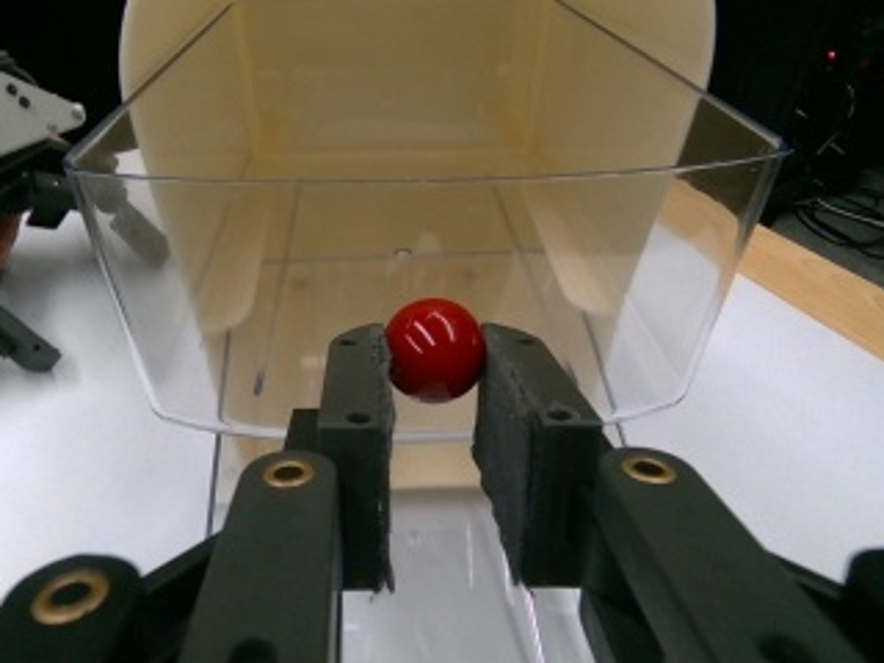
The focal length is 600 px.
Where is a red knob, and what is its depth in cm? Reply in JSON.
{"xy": [435, 346], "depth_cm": 10.2}
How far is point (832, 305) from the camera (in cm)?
37.1
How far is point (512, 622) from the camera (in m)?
0.212
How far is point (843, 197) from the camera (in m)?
1.684
